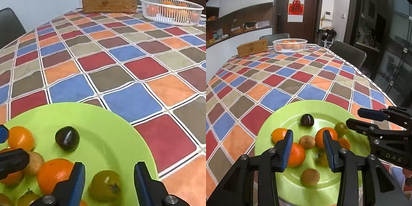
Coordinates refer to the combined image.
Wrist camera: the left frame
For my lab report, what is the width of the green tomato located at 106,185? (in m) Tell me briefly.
I'd say 0.027 m.
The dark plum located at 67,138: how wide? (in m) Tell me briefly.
I'd put it at 0.028 m.
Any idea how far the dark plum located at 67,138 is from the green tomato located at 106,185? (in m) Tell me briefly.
0.068 m
